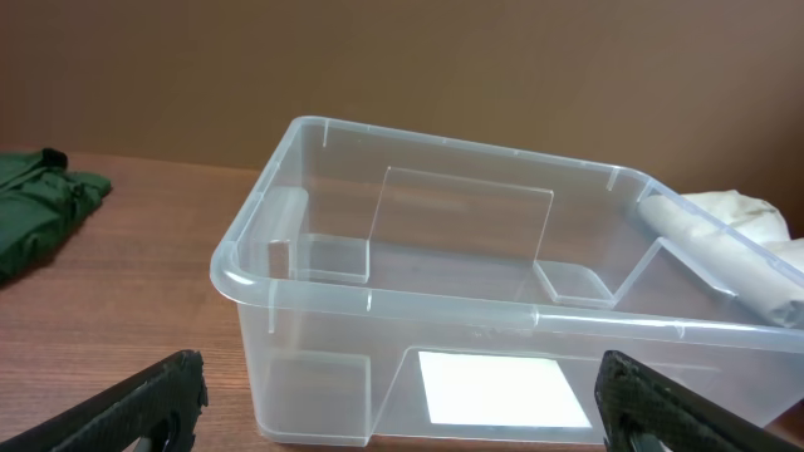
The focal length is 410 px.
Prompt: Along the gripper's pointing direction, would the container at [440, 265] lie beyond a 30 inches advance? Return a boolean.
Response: False

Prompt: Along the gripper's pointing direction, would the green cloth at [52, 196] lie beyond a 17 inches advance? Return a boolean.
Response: False

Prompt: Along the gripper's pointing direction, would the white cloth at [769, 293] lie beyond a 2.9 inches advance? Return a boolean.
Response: True

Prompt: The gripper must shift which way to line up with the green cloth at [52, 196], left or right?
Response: Left.

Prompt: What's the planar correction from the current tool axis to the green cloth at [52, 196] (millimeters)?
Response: 331 millimeters to the left, then 69 millimeters down.

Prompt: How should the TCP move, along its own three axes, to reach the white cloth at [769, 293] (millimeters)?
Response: 267 millimeters to the right, then 101 millimeters down, then 173 millimeters forward.

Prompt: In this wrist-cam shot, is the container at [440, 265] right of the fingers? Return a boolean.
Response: True

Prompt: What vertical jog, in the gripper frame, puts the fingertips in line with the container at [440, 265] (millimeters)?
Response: 164 millimeters down.

